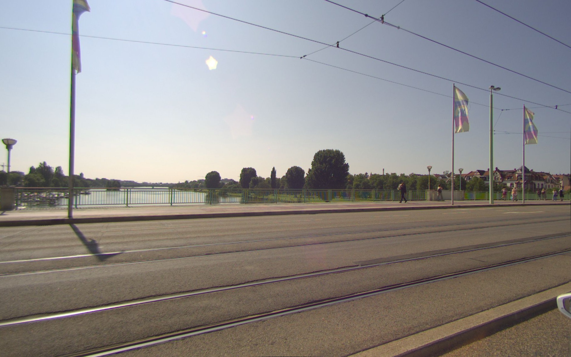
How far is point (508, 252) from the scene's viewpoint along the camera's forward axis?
6.19 m

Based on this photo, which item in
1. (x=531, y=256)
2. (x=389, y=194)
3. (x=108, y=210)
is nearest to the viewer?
(x=531, y=256)

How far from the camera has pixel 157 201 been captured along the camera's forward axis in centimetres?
1829

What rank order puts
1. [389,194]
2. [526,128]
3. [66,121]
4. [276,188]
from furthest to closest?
[526,128] > [389,194] > [276,188] > [66,121]

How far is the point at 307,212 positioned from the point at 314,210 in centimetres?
128

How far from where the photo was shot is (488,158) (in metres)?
27.9

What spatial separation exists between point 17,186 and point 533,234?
72.7 feet

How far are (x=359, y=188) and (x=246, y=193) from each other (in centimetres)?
1074

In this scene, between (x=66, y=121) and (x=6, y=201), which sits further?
(x=6, y=201)

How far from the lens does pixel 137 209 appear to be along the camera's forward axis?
48.0 feet

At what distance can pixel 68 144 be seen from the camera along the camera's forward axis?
12.4 meters

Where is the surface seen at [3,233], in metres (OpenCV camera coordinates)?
(-8.55, 1.52, 8.82)

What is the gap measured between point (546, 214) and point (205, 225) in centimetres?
1652

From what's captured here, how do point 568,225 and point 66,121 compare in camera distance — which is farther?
point 66,121

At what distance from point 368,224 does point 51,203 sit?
16.5 metres

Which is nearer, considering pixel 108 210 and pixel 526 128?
pixel 108 210

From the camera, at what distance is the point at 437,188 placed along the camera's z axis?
97.9ft

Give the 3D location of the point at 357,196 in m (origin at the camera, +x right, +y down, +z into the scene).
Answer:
(6.25, 1.34, 26.21)

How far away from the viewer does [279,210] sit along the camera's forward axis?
54.4 feet

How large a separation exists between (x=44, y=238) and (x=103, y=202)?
1002cm

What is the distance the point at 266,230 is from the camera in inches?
341

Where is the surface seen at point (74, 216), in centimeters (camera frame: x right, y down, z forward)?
(-880, 142, 1210)

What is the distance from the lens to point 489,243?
7.26m
